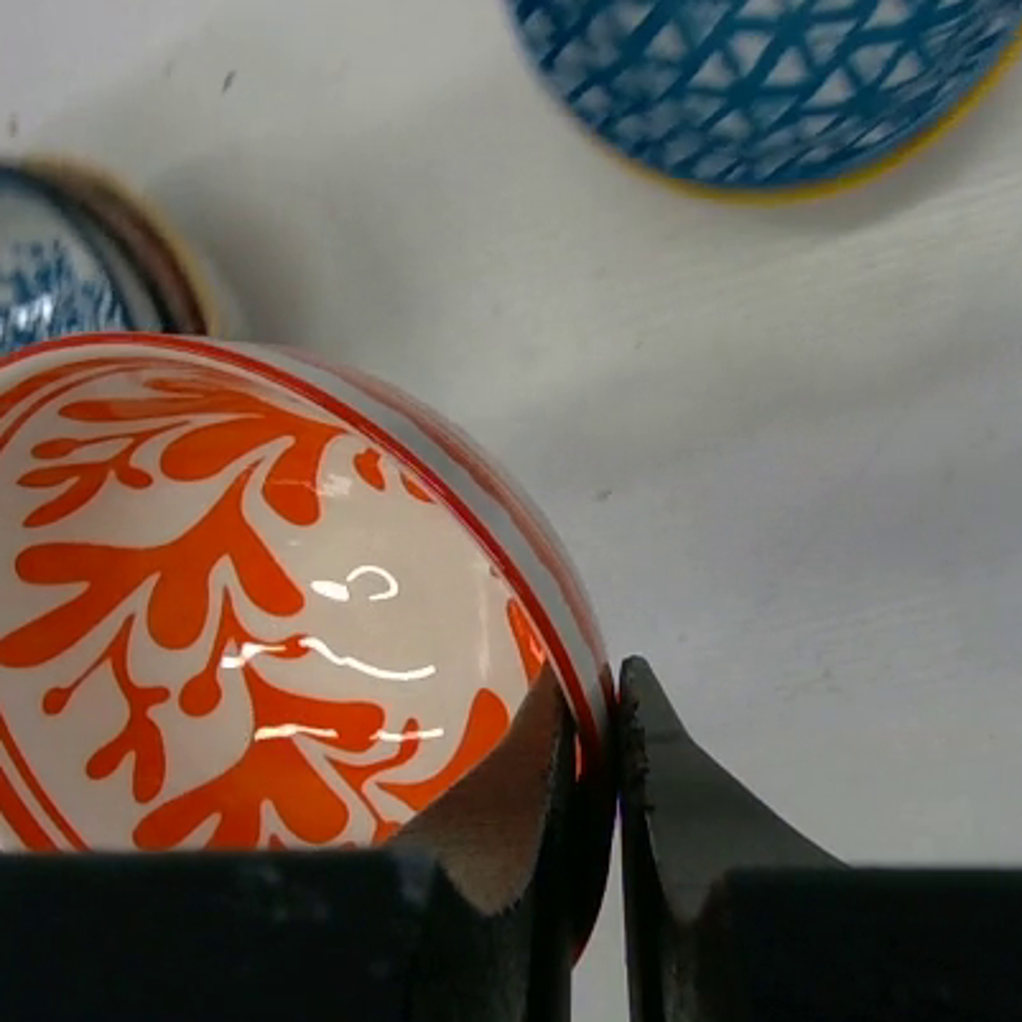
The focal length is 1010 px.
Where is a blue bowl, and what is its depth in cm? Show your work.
Location: (748, 52)
Edge pixels: (526, 53), (1005, 53)
Apparent size = 1005 - 526 = 479 px
Physical size ≈ 10.1 cm
Distance = focal length · physical size / apparent size = 1010 · 10.1 / 479 = 21.3 cm
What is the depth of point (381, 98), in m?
0.300
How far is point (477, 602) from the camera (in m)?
0.172
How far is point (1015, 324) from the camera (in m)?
0.257
